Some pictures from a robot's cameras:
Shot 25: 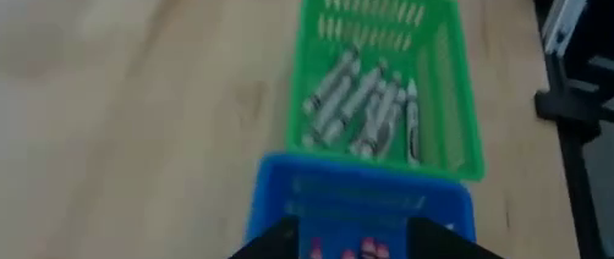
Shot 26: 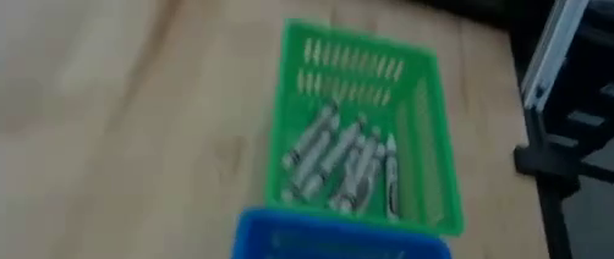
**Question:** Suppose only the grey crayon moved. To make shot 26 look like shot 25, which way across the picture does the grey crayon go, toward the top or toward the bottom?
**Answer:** toward the top

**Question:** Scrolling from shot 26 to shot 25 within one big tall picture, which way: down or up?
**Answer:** down

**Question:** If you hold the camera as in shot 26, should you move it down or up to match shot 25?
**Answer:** down

